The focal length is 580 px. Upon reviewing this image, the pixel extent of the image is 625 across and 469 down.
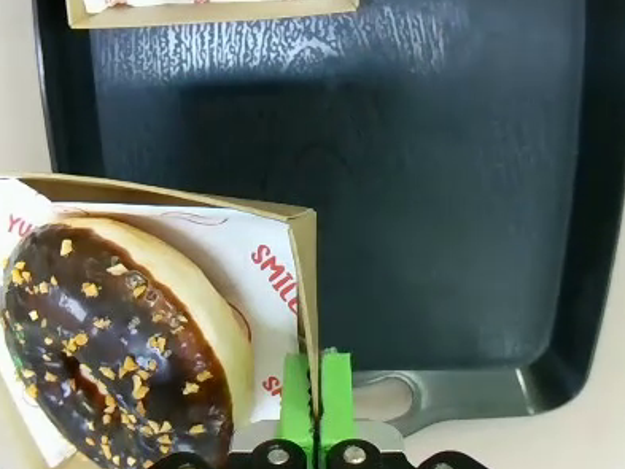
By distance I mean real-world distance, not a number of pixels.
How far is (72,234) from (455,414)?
0.843 feet

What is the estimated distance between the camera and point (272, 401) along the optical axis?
0.515ft

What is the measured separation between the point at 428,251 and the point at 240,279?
179 millimetres

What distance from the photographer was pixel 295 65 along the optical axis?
0.888 ft

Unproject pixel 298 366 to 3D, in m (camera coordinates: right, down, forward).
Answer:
(-0.003, 0.031, 0.134)

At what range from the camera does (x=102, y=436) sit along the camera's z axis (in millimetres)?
153

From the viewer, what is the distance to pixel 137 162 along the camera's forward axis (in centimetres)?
29.3

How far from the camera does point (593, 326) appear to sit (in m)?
0.291

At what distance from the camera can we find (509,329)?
0.321 metres

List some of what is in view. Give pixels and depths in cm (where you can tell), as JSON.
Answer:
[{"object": "chocolate donut", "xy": [116, 347], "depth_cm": 13.9}, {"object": "tilted box", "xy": [180, 196]}]

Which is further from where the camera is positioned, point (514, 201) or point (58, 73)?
point (514, 201)

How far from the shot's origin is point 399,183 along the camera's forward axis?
0.954 ft

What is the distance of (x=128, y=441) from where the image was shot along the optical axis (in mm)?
149

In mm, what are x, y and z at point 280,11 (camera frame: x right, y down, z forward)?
(-13, -95, 235)

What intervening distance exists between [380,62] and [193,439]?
7.71 inches

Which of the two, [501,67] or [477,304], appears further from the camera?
[477,304]

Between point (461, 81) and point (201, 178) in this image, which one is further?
point (201, 178)

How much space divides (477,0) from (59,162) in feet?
0.725
